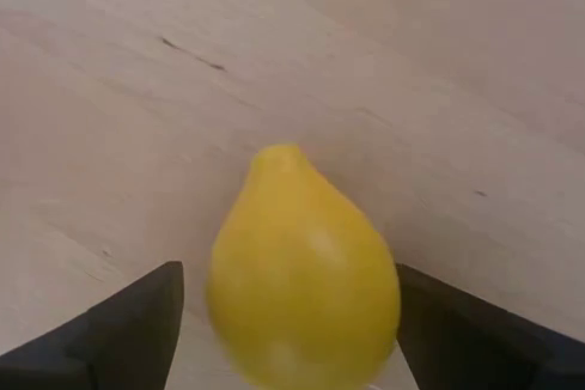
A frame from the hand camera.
(1) fingertips—the yellow toy lemon at 303,279 distance?
Solution: ~33 mm
